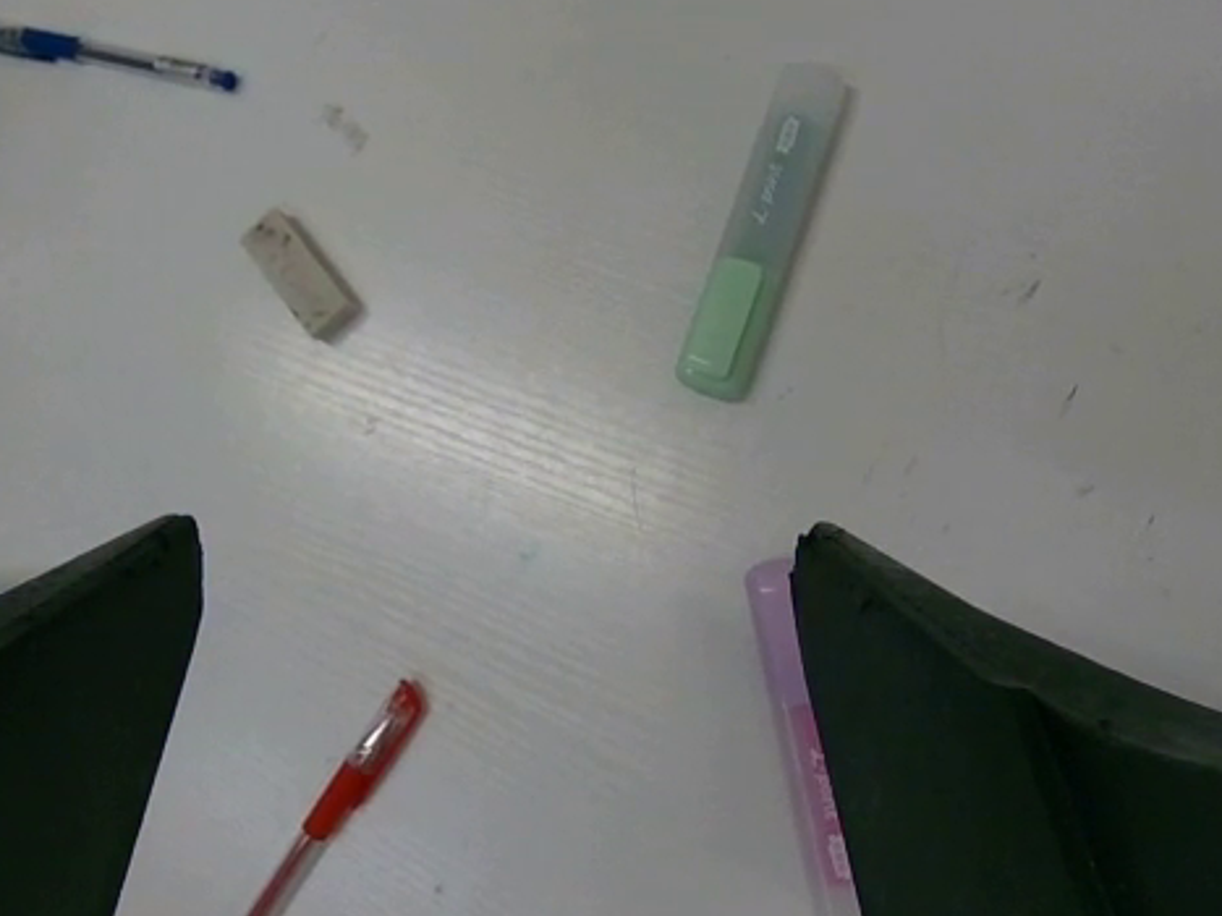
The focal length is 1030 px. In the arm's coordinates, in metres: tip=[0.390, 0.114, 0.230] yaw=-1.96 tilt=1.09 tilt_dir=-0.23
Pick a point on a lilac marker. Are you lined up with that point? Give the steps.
Lilac marker: pixel (768, 582)
Where the gripper would land if it went straight down: (702, 583)
Gap right in the image ≈ 0.022 m
Gap up in the image ≈ 0.001 m
Image right, in the arm's axes = (cos(yaw), sin(yaw)) = (cos(-1.96), sin(-1.96)) = (-0.379, -0.925)
Image up, in the arm's axes = (-sin(yaw), cos(yaw)) = (0.925, -0.379)
Move = gap right * image right + gap up * image up = 0.022 * (-0.379, -0.925) + 0.001 * (0.925, -0.379) = (-0.007, -0.021) m
New position = tip + move = (0.390, 0.114) + (-0.007, -0.021) = (0.383, 0.093) m
Length of the move = sqrt((-0.007)^2 + (-0.021)^2) = 0.022 m
Lined up (within 0.02 m)? 0.022 >= 0.02, so no
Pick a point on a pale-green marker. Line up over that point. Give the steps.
Pale-green marker: pixel (799, 132)
Where the gripper would land if it went straight down: (702, 583)
Gap right in the image ≈ 0.039 m
Gap up in the image ≈ 0.150 m
Image right, in the arm's axes = (cos(yaw), sin(yaw)) = (cos(-1.96), sin(-1.96)) = (-0.379, -0.925)
Image up, in the arm's axes = (-sin(yaw), cos(yaw)) = (0.925, -0.379)
Move = gap right * image right + gap up * image up = 0.039 * (-0.379, -0.925) + 0.150 * (0.925, -0.379) = (0.124, -0.093) m
New position = tip + move = (0.390, 0.114) + (0.124, -0.093) = (0.514, 0.021) m
Length of the move = sqrt(0.124^2 + (-0.093)^2) = 0.155 m
Lined up before moving (within 0.02 m)? 0.155 >= 0.02, so no
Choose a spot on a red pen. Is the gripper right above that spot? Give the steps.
Red pen: pixel (401, 713)
Where the gripper would land if it went straight down: (702, 583)
Gap right in the image ≈ -0.108 m
Gap up in the image ≈ -0.045 m
Image right, in the arm's axes = (cos(yaw), sin(yaw)) = (cos(-1.96), sin(-1.96)) = (-0.379, -0.925)
Image up, in the arm's axes = (-sin(yaw), cos(yaw)) = (0.925, -0.379)
Move = gap right * image right + gap up * image up = -0.108 * (-0.379, -0.925) + (-0.045) * (0.925, -0.379) = (-0.001, 0.117) m
New position = tip + move = (0.390, 0.114) + (-0.001, 0.117) = (0.389, 0.231) m
Length of the move = sqrt((-0.001)^2 + 0.117^2) = 0.117 m
Lined up (within 0.02 m)? 0.117 >= 0.02, so no
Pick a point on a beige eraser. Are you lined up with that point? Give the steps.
Beige eraser: pixel (286, 255)
Where the gripper would land if it went straight down: (702, 583)
Gap right in the image ≈ -0.156 m
Gap up in the image ≈ 0.125 m
Image right, in the arm's axes = (cos(yaw), sin(yaw)) = (cos(-1.96), sin(-1.96)) = (-0.379, -0.925)
Image up, in the arm's axes = (-sin(yaw), cos(yaw)) = (0.925, -0.379)
Move = gap right * image right + gap up * image up = -0.156 * (-0.379, -0.925) + 0.125 * (0.925, -0.379) = (0.175, 0.097) m
New position = tip + move = (0.390, 0.114) + (0.175, 0.097) = (0.565, 0.211) m
Length of the move = sqrt(0.175^2 + 0.097^2) = 0.200 m
Lined up (within 0.02 m)? 0.200 >= 0.02, so no
